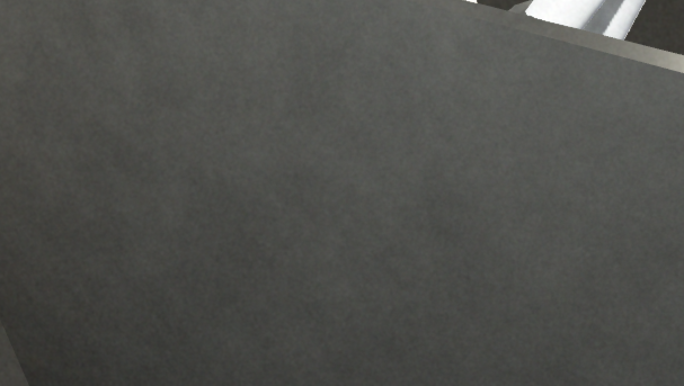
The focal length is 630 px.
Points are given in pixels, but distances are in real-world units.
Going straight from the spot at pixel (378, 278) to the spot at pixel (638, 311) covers 7.1 inches.
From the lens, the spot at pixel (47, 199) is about 28.2 inches away.
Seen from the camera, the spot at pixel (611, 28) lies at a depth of 23.9 inches.
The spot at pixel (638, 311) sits 13.3 inches from the camera.
